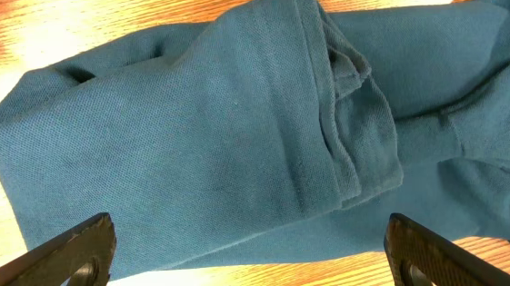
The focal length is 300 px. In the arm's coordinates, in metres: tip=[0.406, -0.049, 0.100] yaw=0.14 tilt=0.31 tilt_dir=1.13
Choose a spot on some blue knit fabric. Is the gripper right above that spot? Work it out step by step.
Blue knit fabric: at (225, 130)
Where the gripper would land: (226, 151)
Error right in the image: about -0.001 m
Error up in the image: about 0.013 m
Image right, in the arm's axes = (cos(yaw), sin(yaw)) = (cos(0.14), sin(0.14)) = (0.990, 0.140)
Image up, in the arm's axes = (-sin(yaw), cos(yaw)) = (-0.140, 0.990)
Move = error right * image right + error up * image up = -0.001 * (0.990, 0.140) + 0.013 * (-0.140, 0.990) = (-0.003, 0.013) m
New position = tip + move = (0.406, -0.049) + (-0.003, 0.013) = (0.403, -0.036) m
Length of the move = sqrt((-0.003)^2 + 0.013^2) = 0.013 m
Lined up (within 0.02 m)? 0.013 < 0.02, so yes
